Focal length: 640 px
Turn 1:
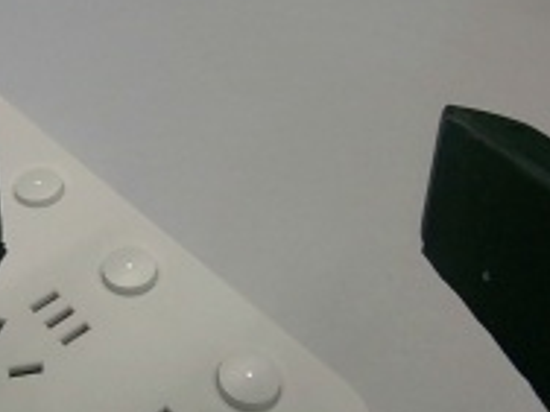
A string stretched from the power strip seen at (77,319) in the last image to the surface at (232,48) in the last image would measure 20 cm.
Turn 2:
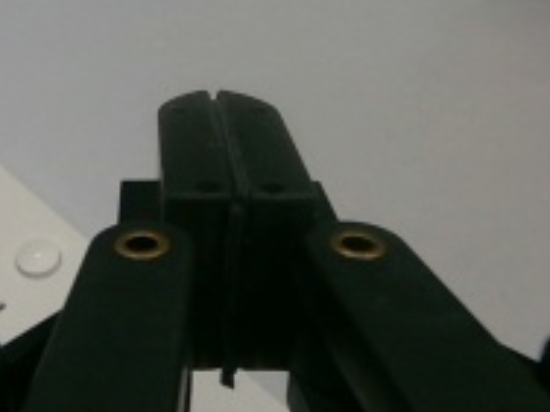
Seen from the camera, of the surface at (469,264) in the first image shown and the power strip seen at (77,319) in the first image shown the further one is the power strip seen at (77,319) in the first image shown.
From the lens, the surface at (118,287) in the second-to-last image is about 16 cm away.
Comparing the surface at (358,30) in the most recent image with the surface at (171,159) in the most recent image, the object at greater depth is the surface at (358,30) in the most recent image.
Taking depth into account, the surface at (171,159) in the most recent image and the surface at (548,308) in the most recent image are 20 cm apart.
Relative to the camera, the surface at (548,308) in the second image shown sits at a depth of 26 cm.
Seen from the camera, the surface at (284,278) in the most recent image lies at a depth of 9 cm.
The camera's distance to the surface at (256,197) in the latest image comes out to 9 cm.
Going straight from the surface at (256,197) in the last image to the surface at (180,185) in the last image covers 1 cm.
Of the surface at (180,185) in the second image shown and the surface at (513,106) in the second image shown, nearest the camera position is the surface at (180,185) in the second image shown.
